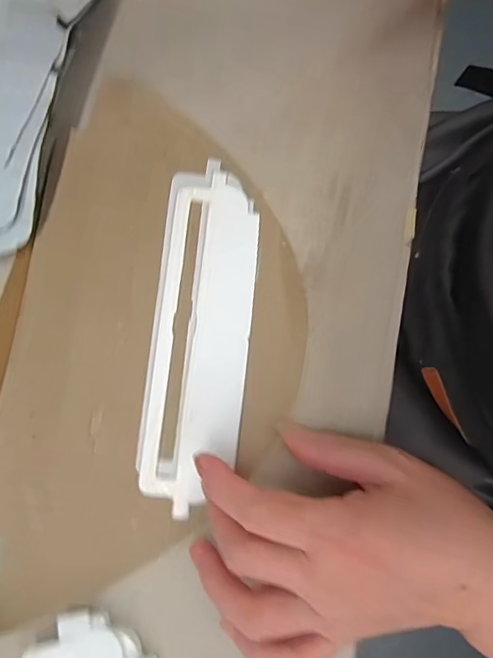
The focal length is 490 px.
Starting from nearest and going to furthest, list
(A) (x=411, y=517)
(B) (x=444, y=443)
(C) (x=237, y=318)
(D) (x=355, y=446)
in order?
(A) (x=411, y=517)
(D) (x=355, y=446)
(C) (x=237, y=318)
(B) (x=444, y=443)

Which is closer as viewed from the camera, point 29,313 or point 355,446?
point 355,446

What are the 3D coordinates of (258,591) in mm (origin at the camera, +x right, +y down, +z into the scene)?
(6, 117, 229)

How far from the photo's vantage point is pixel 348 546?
212 mm

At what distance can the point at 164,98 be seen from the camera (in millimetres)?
295

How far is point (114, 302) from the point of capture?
0.987 ft

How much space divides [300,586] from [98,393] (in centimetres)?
14.7

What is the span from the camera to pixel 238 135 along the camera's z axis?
11.61 inches

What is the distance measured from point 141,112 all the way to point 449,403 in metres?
0.329

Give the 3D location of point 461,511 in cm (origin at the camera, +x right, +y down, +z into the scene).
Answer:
(9.9, 8.4, 22.9)

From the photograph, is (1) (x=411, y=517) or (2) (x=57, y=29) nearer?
(1) (x=411, y=517)

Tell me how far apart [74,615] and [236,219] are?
226mm

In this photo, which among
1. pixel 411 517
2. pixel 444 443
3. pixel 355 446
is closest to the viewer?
pixel 411 517

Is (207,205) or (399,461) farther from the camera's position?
(207,205)

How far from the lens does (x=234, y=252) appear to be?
0.292m

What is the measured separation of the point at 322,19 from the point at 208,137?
104 millimetres

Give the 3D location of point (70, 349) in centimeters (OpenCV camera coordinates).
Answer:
(-10.1, 1.1, 29.0)

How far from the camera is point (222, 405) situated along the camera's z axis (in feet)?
0.896

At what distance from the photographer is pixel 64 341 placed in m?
0.290

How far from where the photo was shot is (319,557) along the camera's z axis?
0.218 m

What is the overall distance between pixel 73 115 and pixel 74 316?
4.69 inches

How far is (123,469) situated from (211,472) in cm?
5.9

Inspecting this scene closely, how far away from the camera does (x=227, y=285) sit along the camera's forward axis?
0.954 feet
